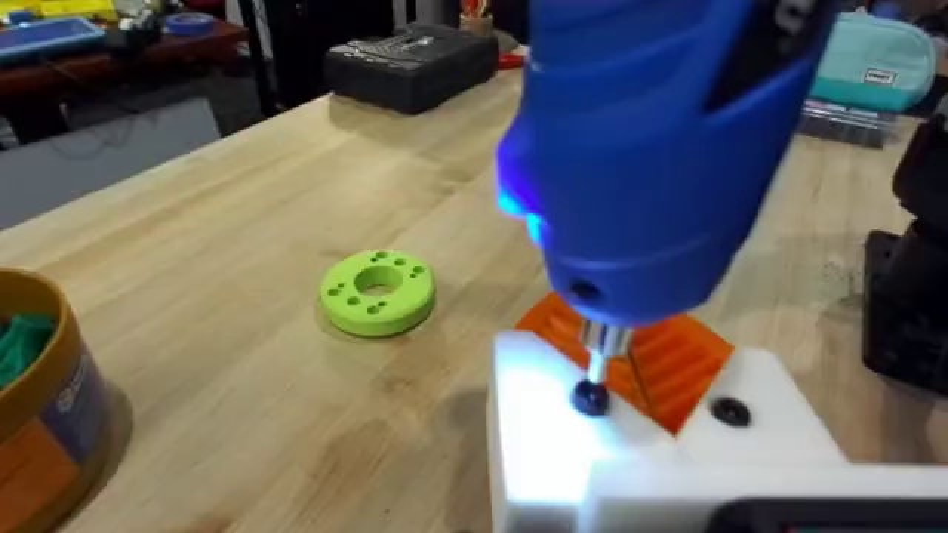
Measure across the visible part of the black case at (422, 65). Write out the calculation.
Actual span ≈ 26.2 cm
Opposite edges: (334, 93), (497, 43)
Span in pixels = sqrt((497 - 334)^2 + (93 - 43)^2) = 170 px
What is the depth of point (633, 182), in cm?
10.1
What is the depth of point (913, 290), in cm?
40.3
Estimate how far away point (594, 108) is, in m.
0.099
